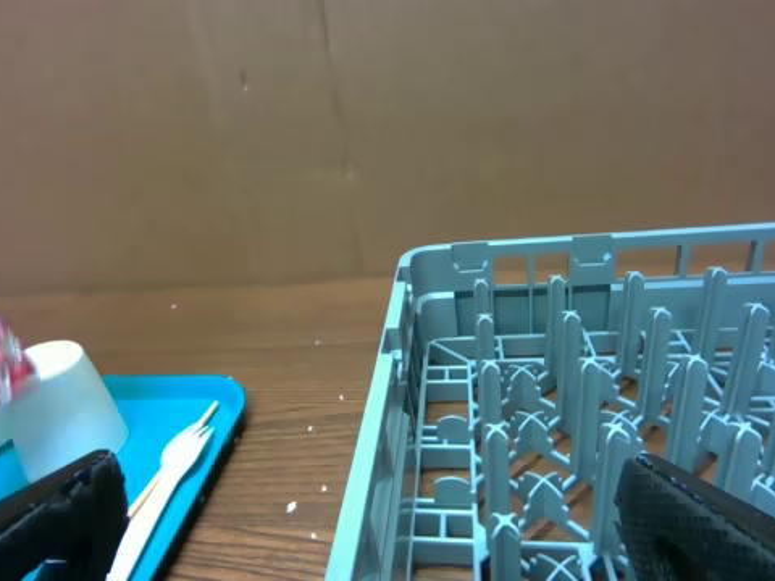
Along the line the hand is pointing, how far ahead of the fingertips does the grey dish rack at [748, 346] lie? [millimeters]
about 206 mm
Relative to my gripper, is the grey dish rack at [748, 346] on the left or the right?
right
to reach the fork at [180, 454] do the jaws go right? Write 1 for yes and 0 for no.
0
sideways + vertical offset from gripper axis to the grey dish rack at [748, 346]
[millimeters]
231 mm right / 94 mm down
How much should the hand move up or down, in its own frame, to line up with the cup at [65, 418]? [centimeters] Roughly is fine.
16 cm down
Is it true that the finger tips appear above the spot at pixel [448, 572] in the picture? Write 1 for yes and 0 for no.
1
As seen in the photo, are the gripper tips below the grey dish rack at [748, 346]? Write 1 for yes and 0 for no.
1
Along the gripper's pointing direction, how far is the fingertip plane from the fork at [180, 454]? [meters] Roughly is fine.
about 0.21 m
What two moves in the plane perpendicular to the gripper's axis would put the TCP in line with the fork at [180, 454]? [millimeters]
137 mm left / 189 mm down
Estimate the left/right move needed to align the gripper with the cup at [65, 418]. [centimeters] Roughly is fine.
22 cm left
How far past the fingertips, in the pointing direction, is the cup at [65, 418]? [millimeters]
about 220 mm
